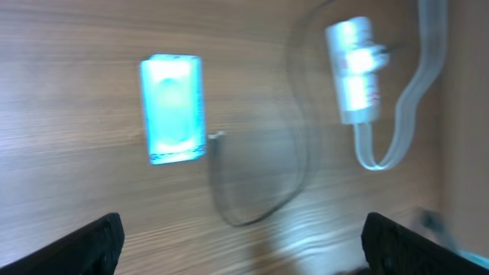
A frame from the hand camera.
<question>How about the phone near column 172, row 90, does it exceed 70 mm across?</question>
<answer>Yes</answer>
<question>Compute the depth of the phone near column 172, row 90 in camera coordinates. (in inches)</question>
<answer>13.8 in, roughly.</answer>
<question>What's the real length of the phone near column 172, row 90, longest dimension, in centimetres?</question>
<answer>15.4 cm end to end.</answer>
